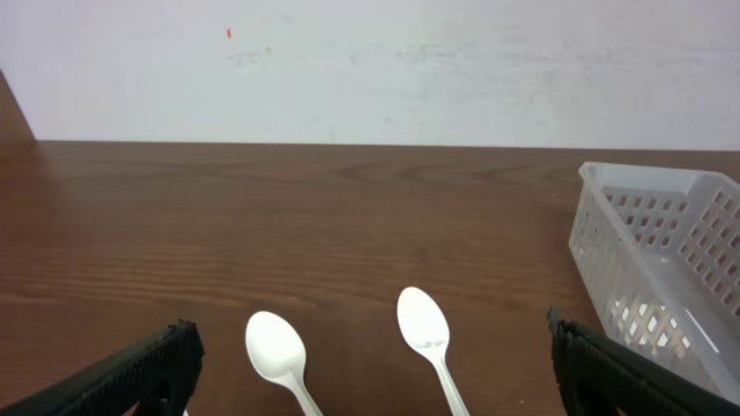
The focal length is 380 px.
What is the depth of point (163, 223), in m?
0.422
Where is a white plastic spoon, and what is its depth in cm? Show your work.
Position in the image: (275, 350)
Endpoints: (257, 372), (305, 359)
Span in pixels = sqrt((305 - 257)**2 + (372 - 359)**2) = 50 px
Real span ~ 3.4 cm
Depth = focal length * real span / span in pixels = 380 * 3.4 / 50 = 25.8 cm
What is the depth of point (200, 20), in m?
0.506
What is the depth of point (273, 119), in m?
0.589
